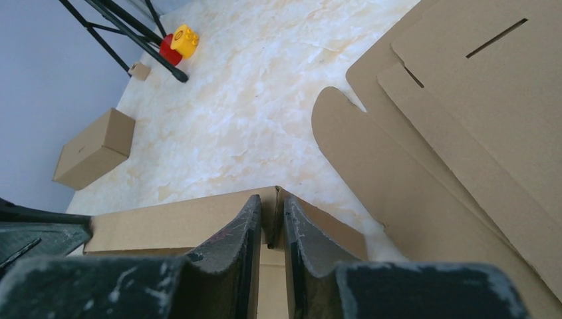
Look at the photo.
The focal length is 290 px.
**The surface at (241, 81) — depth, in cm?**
Its depth is about 43.8 cm.

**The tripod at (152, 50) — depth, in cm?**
Its depth is about 50.6 cm.

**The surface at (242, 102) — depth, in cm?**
Its depth is about 41.6 cm.

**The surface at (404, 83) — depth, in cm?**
Its depth is about 26.9 cm.

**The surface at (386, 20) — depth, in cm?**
Its depth is about 32.7 cm.

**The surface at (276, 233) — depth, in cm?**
Its depth is about 14.2 cm.

